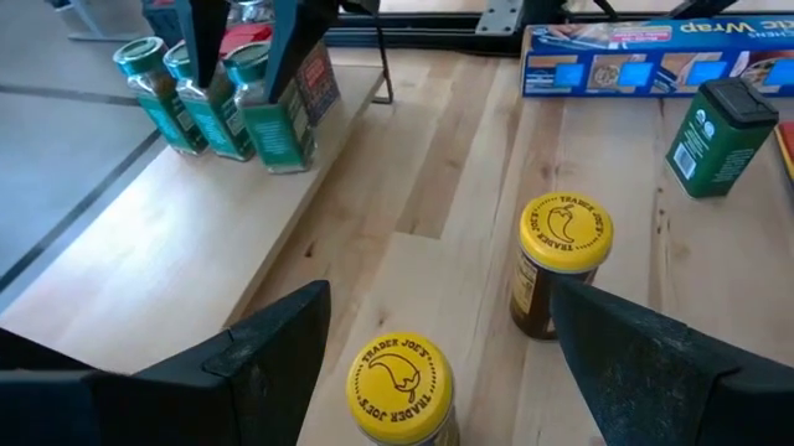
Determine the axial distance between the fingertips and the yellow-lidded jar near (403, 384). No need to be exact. 2 in
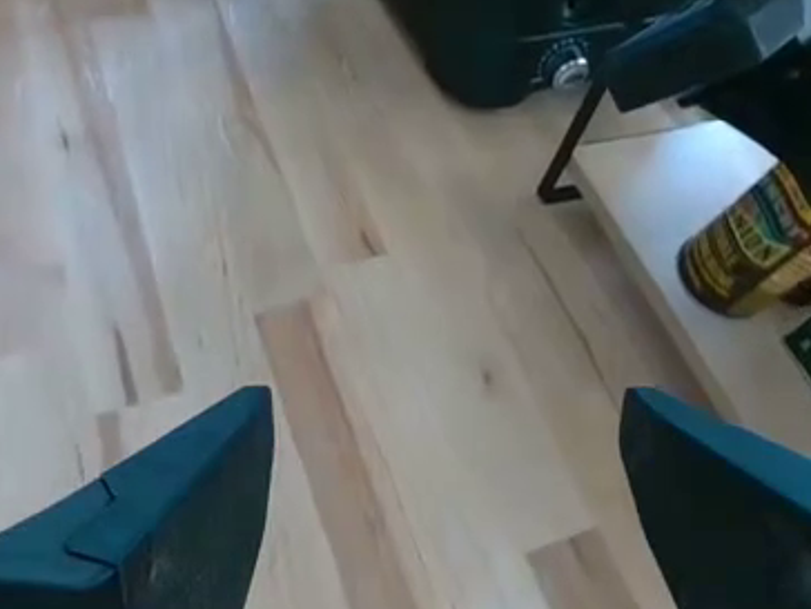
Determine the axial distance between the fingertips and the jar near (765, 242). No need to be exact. 9 in
